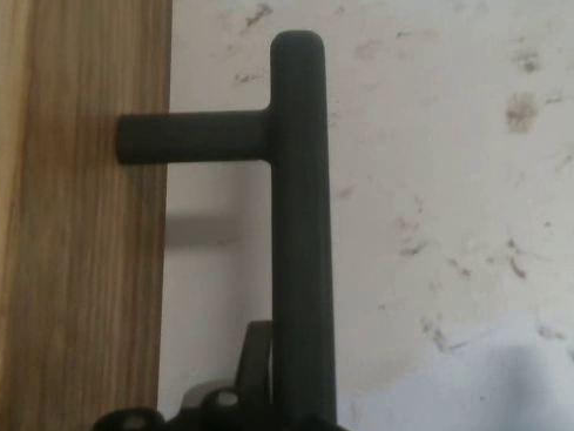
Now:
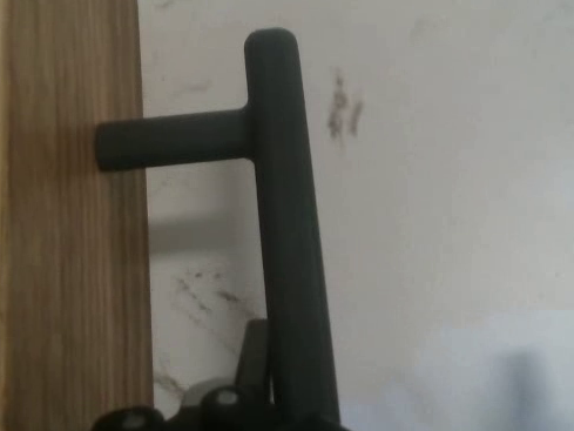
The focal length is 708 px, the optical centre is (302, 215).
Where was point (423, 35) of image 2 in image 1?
out of view
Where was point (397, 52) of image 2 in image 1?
out of view
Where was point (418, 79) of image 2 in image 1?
out of view
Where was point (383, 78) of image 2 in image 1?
out of view
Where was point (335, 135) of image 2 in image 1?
out of view
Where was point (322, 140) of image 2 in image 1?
out of view
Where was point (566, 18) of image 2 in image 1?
out of view
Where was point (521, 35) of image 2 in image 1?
out of view
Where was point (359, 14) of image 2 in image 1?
out of view
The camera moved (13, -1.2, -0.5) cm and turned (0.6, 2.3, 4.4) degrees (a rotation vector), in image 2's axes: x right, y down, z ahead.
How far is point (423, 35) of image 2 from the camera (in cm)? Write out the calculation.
Match in image 1: out of view, so can't triangulate
Depth ≈ 26.7 cm
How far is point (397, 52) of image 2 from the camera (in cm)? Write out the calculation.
Match in image 1: out of view, so can't triangulate
Depth ≈ 26.6 cm
